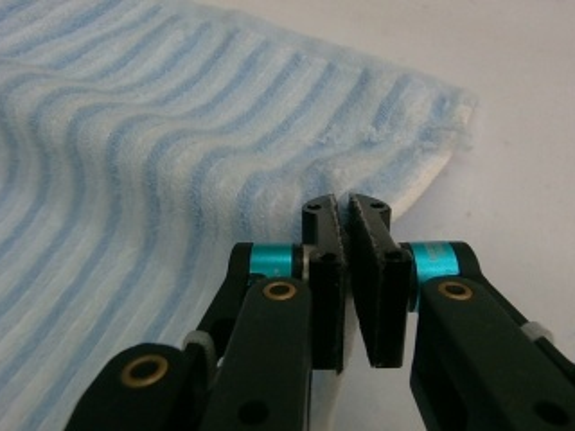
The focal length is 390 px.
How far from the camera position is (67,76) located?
0.19 metres

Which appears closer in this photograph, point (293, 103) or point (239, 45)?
point (293, 103)

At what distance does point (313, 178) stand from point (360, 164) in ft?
0.06

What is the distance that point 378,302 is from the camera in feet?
0.26

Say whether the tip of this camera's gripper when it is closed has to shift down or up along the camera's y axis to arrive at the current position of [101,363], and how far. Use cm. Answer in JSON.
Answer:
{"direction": "down", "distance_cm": 3.2}

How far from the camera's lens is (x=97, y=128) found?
0.15 meters

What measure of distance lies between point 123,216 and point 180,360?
101 mm

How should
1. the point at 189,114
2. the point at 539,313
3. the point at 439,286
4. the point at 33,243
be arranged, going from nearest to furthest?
the point at 439,286
the point at 539,313
the point at 33,243
the point at 189,114

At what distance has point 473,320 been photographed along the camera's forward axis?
6.1 centimetres

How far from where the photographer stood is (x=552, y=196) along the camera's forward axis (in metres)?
0.14

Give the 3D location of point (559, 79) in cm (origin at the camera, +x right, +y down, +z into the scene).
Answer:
(12.0, -6.0, 16.6)

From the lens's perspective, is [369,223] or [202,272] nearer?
[369,223]

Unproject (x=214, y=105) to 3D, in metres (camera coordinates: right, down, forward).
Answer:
(-0.032, -0.048, 0.171)

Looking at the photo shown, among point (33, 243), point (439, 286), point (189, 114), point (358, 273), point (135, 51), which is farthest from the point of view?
point (135, 51)

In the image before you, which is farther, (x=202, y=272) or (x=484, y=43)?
(x=484, y=43)

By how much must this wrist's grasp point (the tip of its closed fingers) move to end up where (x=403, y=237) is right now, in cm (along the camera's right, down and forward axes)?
(2.8, -0.1, 2.4)

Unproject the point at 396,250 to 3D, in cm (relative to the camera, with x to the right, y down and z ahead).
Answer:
(2.2, 0.7, 7.9)

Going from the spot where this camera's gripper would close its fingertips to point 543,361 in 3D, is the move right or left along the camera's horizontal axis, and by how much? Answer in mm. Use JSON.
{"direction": "right", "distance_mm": 22}

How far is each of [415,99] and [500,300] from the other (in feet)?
0.35

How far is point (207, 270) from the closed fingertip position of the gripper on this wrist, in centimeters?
4.2

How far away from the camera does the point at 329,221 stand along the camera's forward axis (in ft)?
0.31

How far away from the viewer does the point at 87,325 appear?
0.389 ft

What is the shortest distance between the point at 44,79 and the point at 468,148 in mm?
189

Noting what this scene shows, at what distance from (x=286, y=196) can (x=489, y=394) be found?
0.08m

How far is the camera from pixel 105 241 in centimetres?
14.4

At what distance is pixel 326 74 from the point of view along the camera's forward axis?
0.17 meters

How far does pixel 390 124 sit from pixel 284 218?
0.213 ft
